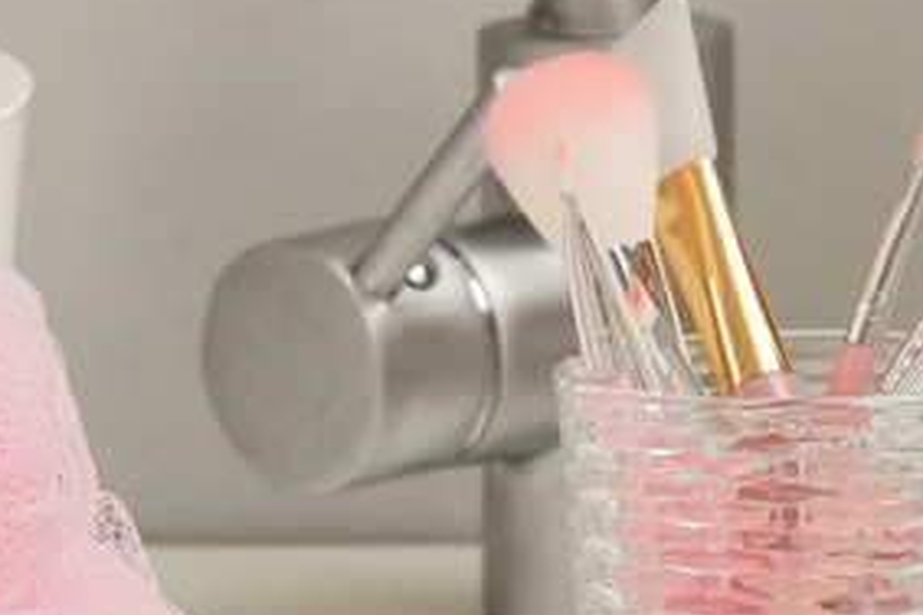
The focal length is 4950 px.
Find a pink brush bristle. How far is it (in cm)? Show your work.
Pixel: (577, 145)
Endpoints: (538, 63), (623, 243)
Span in pixels = √((623 − 538)² + (243 − 63)²) = 199 px
Physical span ≈ 3.4 cm
Depth = focal length × physical span / span in pixels = 4950 × 3.4 / 199 = 84.6 cm
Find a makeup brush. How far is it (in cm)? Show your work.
Pixel: (702, 210)
Endpoints: (656, 1), (751, 390)
Span in pixels = √((751 − 656)² + (390 − 1)²) = 400 px
Physical span ≈ 7.2 cm
Depth = focal length × physical span / span in pixels = 4950 × 7.2 / 400 = 89.1 cm
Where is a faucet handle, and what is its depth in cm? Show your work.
Pixel: (387, 354)
Endpoints: (204, 377), (571, 328)
Span in pixels = √((571 − 204)² + (377 − 328)²) = 370 px
Physical span ≈ 7.4 cm
Depth = focal length × physical span / span in pixels = 4950 × 7.4 / 370 = 99.0 cm
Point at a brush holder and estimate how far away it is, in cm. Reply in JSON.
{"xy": [793, 597], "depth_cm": 85.8}
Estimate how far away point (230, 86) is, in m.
1.150
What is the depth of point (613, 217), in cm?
86.1
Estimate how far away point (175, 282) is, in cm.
116.1
